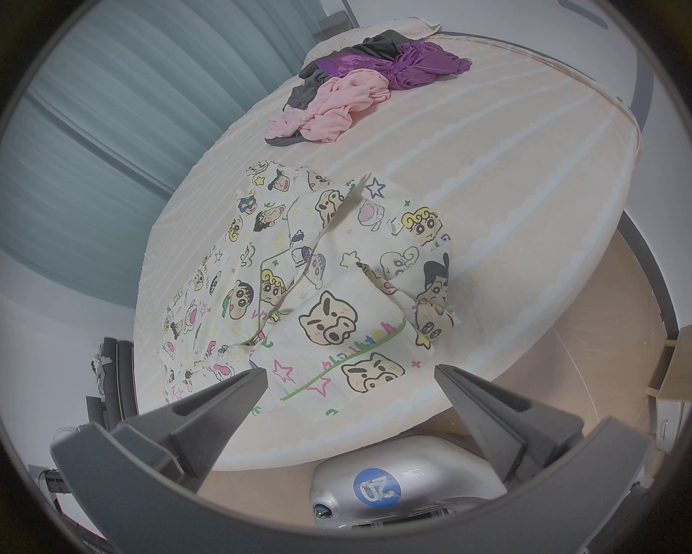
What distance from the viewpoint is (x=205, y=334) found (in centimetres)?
27.3

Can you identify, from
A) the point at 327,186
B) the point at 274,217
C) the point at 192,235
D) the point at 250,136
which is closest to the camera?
the point at 327,186

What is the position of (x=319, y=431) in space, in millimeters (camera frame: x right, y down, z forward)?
(-28, 164, 162)

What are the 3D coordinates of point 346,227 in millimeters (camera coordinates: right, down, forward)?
(1, -60, 220)

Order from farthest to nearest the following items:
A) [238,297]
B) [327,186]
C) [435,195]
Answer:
[238,297]
[327,186]
[435,195]

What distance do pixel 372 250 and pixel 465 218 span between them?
0.105m

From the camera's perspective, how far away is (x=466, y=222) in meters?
0.167

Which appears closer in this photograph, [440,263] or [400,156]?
[440,263]

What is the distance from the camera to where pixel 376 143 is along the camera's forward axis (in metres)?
0.253

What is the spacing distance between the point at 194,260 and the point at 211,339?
0.803 ft

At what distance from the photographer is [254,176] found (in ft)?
1.025

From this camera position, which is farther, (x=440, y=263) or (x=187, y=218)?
(x=187, y=218)

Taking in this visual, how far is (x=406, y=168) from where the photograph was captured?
0.216 meters

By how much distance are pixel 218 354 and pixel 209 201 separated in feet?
1.520

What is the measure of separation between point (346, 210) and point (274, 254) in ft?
0.377

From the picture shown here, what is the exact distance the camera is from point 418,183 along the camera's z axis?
202mm

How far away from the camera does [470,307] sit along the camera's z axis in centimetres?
14.5

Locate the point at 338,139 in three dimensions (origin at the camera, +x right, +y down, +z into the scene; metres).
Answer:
(-0.014, -0.251, 0.293)

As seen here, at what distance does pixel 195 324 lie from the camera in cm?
30.2

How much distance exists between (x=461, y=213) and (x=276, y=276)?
22.8 cm

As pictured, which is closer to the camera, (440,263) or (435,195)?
(440,263)

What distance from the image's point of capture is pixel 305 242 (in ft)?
0.748

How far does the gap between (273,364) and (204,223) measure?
0.473 metres
